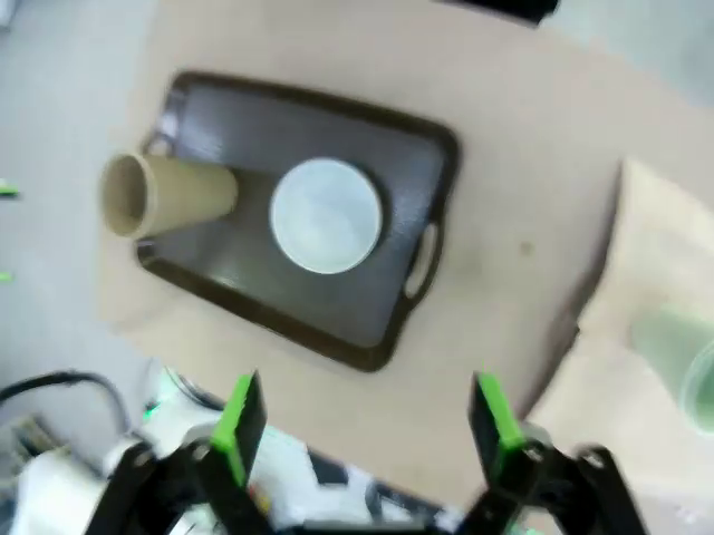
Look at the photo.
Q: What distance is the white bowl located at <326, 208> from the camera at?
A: 43.0 cm.
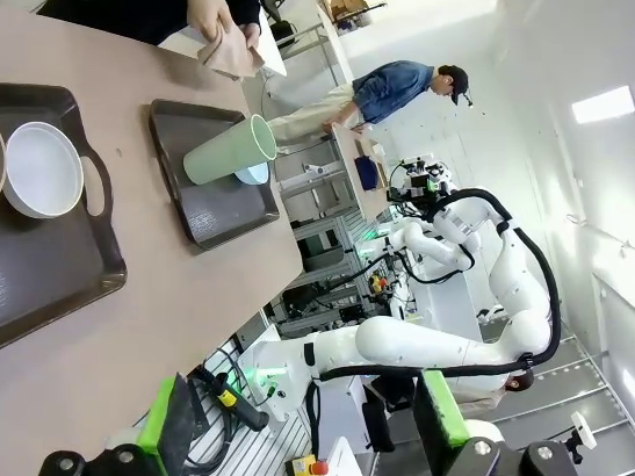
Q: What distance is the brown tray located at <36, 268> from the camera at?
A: 39.2 cm.
